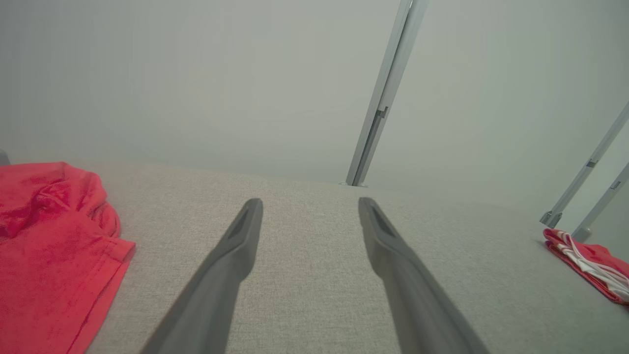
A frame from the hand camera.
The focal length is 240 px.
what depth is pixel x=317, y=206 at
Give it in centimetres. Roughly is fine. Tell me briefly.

Pixel x=317, y=206 sits about 38 cm away.

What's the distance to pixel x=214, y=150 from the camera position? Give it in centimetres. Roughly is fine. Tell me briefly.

It's about 69 cm away.

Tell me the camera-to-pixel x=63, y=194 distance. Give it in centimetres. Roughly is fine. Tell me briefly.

Pixel x=63, y=194 sits about 23 cm away.

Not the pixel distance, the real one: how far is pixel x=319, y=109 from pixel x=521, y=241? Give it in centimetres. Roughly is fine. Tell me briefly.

Best guess: 54 cm.

